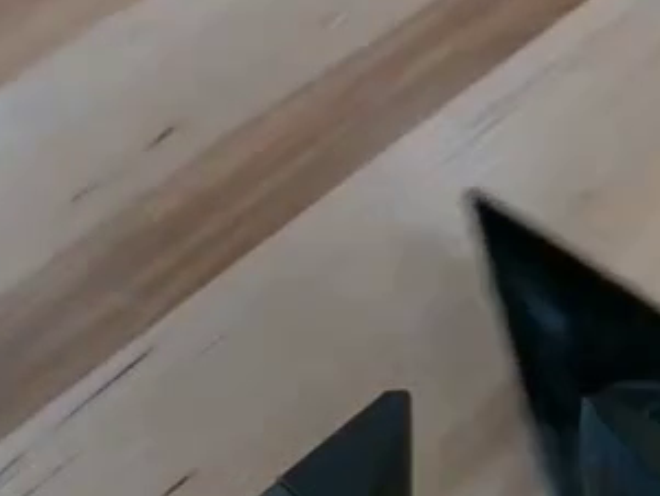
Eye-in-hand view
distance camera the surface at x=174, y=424 It's about 4.7 in away.
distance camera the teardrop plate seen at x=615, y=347 It's about 4.5 in away.
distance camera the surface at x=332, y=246 It's about 5.0 in away.
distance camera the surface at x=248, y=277 It's about 4.9 in away.
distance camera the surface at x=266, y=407 It's about 4.8 in away.
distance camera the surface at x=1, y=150 It's about 4.7 in away.
